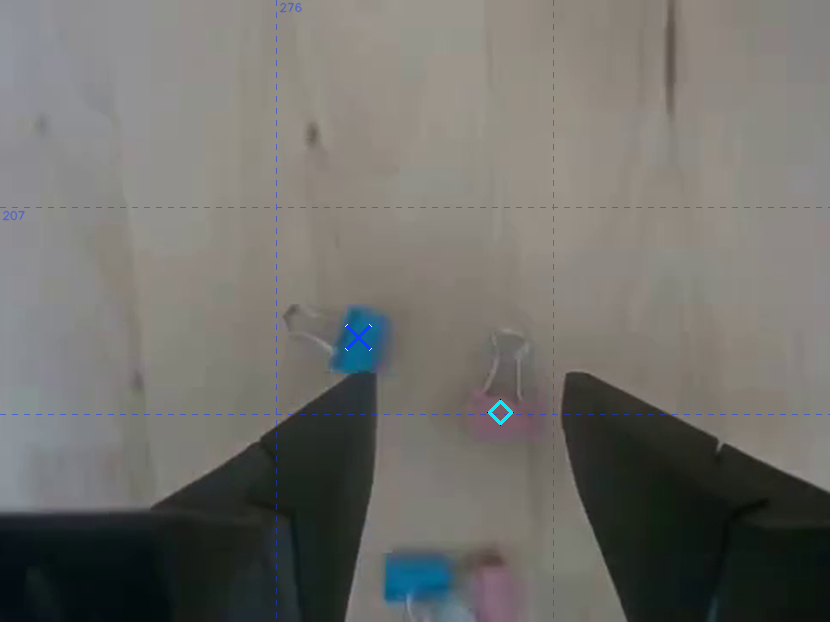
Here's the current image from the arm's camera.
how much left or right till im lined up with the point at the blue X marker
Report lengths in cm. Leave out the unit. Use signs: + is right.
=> -2.7
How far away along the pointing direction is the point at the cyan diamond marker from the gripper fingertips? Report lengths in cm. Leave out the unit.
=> 2.0
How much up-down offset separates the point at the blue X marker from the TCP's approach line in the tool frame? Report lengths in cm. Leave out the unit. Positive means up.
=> 0.4
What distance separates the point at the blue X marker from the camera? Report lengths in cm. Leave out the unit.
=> 13.3
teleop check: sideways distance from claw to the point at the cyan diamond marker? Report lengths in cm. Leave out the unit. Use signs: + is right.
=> 0.7
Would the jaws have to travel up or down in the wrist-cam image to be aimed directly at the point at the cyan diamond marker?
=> down
